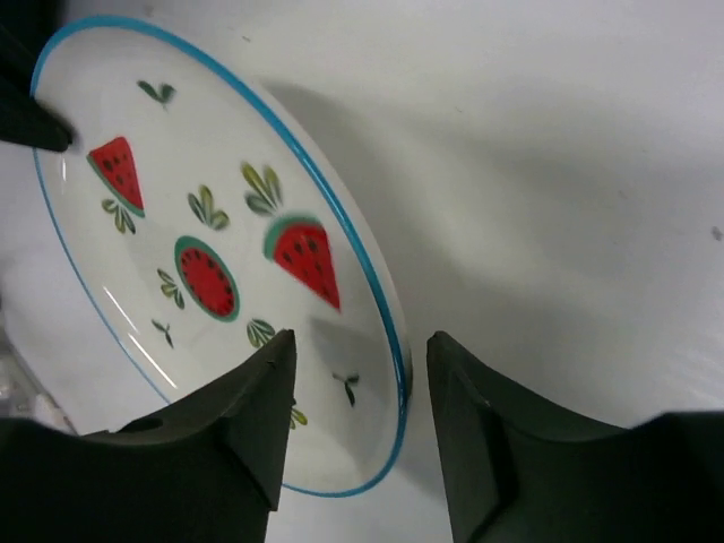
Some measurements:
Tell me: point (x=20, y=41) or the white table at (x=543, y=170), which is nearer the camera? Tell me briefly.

That would be the white table at (x=543, y=170).

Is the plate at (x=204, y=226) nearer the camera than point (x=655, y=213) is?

No.

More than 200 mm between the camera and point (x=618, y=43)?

No.

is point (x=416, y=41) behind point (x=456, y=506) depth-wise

Yes.

